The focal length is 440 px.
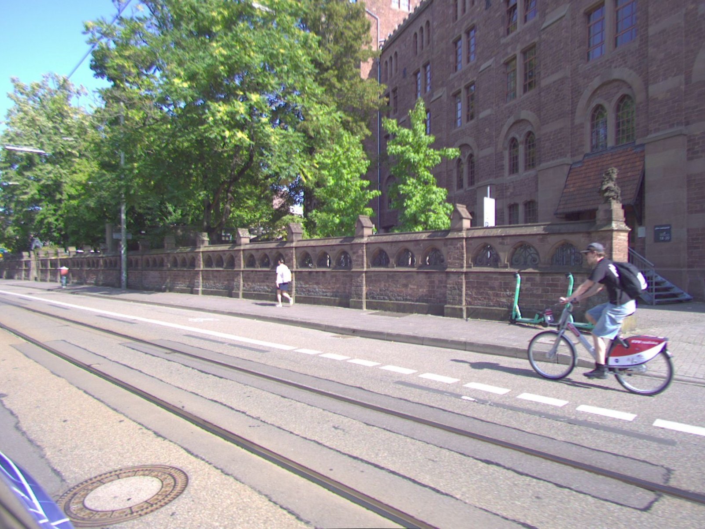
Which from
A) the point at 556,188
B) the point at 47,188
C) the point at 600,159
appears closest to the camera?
the point at 600,159

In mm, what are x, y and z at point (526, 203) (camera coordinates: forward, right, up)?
(22591, 9131, 3115)

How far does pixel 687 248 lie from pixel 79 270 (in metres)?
37.7

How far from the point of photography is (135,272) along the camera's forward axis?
26.6 meters

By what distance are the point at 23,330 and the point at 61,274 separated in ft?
102

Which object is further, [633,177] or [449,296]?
[633,177]

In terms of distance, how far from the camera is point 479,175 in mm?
25230

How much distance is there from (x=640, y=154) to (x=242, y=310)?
51.6 ft

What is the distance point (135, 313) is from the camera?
15.3 metres

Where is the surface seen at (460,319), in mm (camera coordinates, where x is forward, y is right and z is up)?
(10797, 2696, -1334)

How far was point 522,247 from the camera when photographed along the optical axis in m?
10.3

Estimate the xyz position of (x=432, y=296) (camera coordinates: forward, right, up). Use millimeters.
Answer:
(11832, 2199, -829)

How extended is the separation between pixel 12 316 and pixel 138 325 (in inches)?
230

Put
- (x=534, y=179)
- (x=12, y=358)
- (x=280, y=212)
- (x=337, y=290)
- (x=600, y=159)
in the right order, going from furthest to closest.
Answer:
(x=280, y=212) → (x=534, y=179) → (x=600, y=159) → (x=337, y=290) → (x=12, y=358)

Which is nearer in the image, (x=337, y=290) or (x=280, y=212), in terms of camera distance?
(x=337, y=290)

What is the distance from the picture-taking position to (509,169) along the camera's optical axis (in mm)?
23812

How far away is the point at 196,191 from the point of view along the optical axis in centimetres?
2168

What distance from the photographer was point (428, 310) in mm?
11911

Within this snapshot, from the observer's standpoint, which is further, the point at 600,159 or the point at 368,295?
the point at 600,159

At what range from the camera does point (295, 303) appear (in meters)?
15.9

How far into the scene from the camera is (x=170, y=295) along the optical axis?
71.4 ft

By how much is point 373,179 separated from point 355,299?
26280 millimetres

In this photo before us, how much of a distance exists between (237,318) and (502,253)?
805cm
